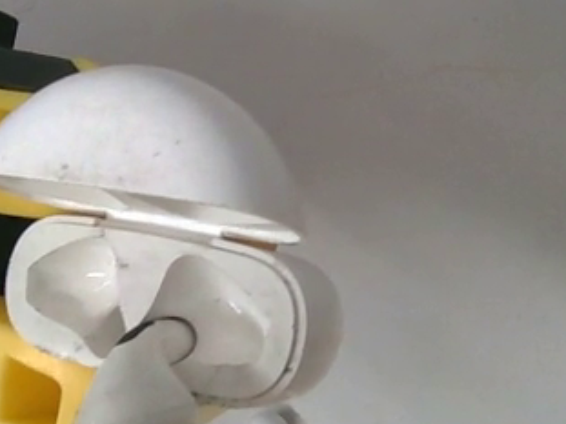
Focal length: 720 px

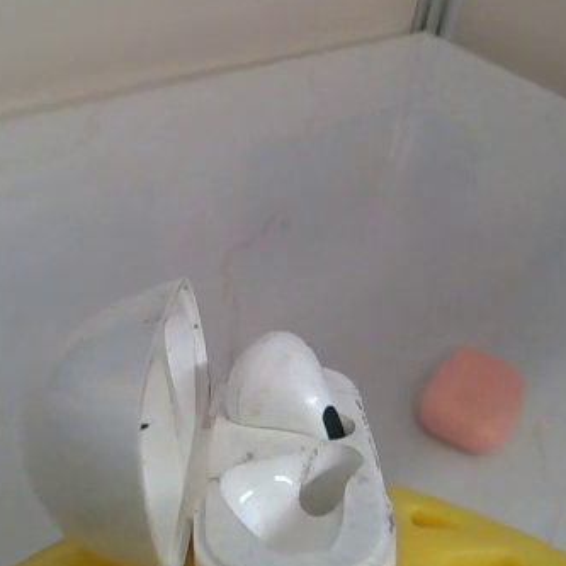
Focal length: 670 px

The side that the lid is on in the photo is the left.
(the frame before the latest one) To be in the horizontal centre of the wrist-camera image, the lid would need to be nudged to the right.
